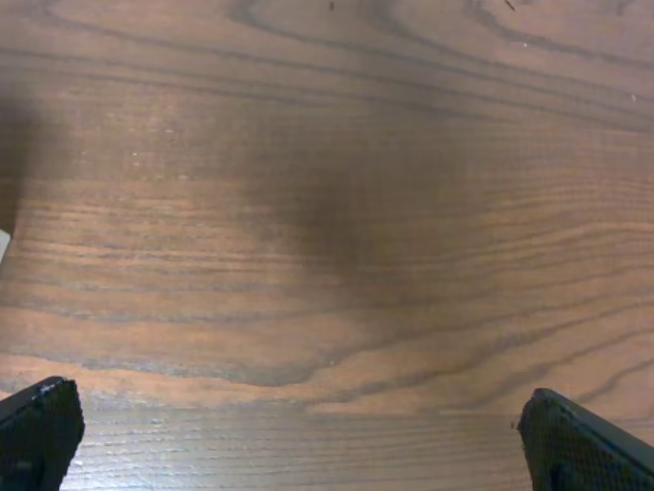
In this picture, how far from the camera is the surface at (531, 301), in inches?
About 11.8in
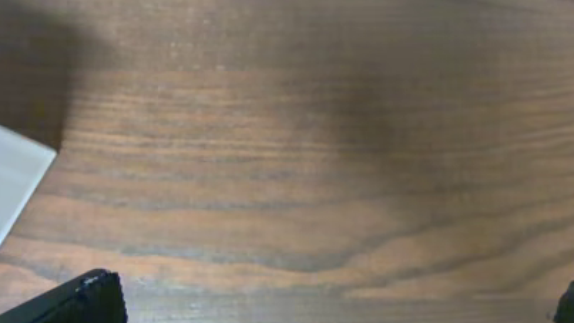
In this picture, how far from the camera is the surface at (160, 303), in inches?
About 10.4in
